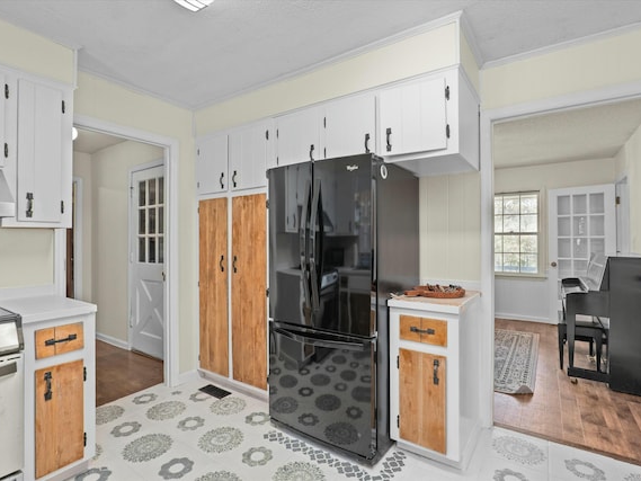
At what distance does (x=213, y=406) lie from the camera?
9.55 ft

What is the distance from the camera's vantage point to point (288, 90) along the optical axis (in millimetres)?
2865

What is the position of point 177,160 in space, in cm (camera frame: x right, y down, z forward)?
(-132, -74, 340)

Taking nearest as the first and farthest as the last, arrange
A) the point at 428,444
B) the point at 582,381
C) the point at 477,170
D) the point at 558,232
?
1. the point at 428,444
2. the point at 477,170
3. the point at 582,381
4. the point at 558,232

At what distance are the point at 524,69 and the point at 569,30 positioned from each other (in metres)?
0.32

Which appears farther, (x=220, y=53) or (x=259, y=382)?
(x=259, y=382)

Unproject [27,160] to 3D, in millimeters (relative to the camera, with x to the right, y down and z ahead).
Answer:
(-1729, -472, 2159)

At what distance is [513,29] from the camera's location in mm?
2204

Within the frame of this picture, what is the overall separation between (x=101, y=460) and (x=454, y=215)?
108 inches

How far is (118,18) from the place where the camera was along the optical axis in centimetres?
209

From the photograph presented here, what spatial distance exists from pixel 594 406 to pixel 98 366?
4.53m

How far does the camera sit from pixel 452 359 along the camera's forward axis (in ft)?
6.73

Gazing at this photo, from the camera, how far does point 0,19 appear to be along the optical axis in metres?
2.09

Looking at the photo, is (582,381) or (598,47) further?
(582,381)

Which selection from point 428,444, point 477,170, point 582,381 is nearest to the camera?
point 428,444

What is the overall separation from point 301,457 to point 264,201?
5.90 ft

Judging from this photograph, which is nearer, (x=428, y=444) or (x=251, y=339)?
(x=428, y=444)

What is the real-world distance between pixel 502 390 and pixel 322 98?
9.34 ft

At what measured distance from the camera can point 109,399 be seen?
9.99ft

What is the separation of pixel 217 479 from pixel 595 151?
586 cm

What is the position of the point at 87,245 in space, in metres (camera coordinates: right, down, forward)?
(-2.99, 0.06, 4.70)

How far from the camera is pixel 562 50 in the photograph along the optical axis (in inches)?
93.4

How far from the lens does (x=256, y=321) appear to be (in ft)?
9.78
